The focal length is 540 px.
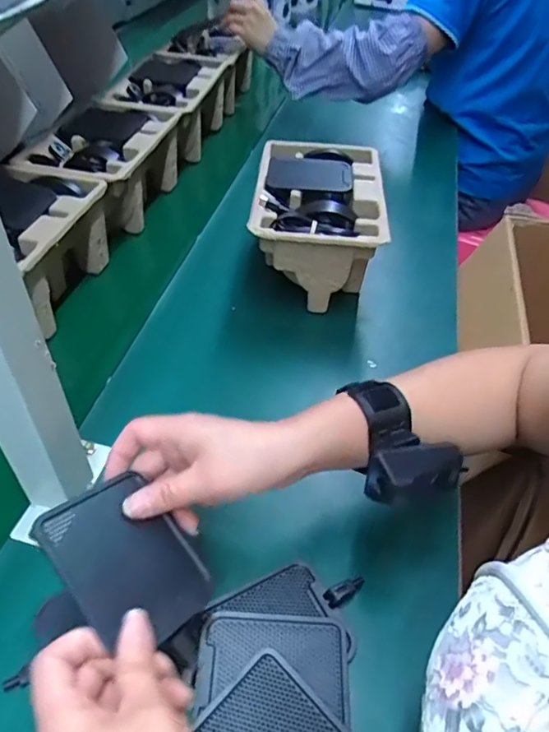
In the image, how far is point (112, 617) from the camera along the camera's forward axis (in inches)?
11.93

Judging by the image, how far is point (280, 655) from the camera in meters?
0.36

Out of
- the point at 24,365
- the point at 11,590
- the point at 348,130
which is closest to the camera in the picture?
the point at 24,365

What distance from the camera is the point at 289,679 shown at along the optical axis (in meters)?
0.35

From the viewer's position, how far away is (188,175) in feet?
2.95

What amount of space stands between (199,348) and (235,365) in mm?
46

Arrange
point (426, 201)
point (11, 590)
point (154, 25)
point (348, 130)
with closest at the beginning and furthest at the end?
point (11, 590) < point (426, 201) < point (348, 130) < point (154, 25)

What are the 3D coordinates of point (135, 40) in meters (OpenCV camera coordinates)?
(-0.407, -0.949, 1.566)

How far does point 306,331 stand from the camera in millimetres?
621

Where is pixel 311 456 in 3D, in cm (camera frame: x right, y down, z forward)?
(2.3, 5.7, 34.2)

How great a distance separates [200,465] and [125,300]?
0.48m

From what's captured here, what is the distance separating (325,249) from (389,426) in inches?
9.71

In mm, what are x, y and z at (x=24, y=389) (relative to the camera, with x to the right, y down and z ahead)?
(-155, 15, 333)

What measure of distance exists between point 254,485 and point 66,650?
0.437 feet

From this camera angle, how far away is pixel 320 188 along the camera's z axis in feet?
2.00

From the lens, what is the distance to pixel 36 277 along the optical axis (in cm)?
54.1

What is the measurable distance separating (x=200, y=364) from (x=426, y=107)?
77.9 centimetres

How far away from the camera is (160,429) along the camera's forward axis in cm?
35.2

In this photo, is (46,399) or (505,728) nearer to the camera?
(505,728)

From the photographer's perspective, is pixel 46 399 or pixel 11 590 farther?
pixel 11 590

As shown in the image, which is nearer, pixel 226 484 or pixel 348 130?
pixel 226 484

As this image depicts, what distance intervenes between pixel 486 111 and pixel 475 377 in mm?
795

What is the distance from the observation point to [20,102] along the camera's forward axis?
1.932 feet
